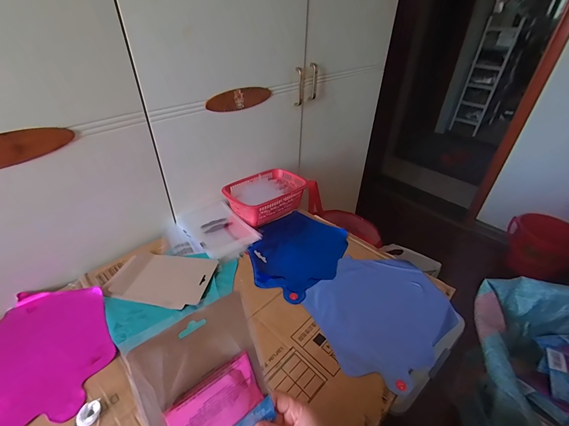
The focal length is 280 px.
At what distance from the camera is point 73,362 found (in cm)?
44.4

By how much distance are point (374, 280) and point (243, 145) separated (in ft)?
1.827

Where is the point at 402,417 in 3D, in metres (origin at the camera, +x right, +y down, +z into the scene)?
(0.334, 0.580, 0.801)

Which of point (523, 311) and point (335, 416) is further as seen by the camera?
point (523, 311)

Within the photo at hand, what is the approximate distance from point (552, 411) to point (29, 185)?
1.099 metres

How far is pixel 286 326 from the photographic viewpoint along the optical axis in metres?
0.503

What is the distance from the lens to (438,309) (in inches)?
22.09

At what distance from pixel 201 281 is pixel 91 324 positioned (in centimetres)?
19.5

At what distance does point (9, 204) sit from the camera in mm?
528

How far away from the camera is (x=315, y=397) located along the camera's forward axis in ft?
1.370

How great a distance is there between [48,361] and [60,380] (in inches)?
1.76

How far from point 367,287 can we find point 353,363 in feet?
0.546

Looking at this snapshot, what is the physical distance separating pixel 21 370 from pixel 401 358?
60.3 centimetres

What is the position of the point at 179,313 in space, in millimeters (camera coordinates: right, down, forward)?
(-189, 181, 511)

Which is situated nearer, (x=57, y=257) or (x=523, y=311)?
(x=57, y=257)

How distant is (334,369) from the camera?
45.1 cm

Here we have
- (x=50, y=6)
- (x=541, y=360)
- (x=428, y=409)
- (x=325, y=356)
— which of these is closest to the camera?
(x=325, y=356)

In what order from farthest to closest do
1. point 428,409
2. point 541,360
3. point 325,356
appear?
point 428,409 > point 541,360 > point 325,356

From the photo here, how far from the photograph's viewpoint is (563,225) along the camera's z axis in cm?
191.2

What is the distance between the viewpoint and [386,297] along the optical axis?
574 millimetres

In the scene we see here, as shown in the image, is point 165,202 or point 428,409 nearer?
point 165,202

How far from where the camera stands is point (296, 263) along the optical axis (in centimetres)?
65.0

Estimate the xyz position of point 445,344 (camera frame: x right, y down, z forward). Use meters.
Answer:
(0.554, 0.452, 0.972)
